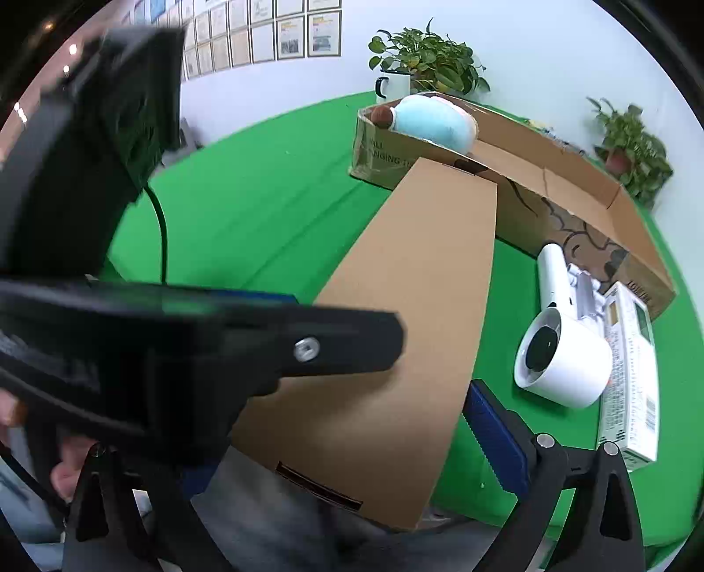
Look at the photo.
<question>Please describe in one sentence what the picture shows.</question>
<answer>A black gripper is positioned over a flat brown cardboard surface at a green-covered table, with a cardboard box, a white hair dryer and leafy plants nearby.</answer>
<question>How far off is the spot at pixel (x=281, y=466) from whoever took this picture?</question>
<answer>8.1 cm.</answer>
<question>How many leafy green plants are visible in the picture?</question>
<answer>Two plants.</answer>
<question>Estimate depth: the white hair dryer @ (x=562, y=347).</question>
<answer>11.8 cm or so.</answer>
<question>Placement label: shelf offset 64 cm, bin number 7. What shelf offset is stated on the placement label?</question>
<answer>64 cm.</answer>
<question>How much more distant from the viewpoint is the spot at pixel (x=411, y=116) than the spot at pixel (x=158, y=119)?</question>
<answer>The spot at pixel (x=411, y=116) is 14.1 cm farther back.</answer>
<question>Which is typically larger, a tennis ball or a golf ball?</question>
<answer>A tennis ball is typically larger than a golf ball.</answer>
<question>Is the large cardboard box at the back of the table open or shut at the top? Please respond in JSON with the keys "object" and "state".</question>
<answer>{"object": "cardboard box", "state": "open"}</answer>
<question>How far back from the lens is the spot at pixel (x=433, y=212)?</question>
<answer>The depth is 16.8 cm.</answer>
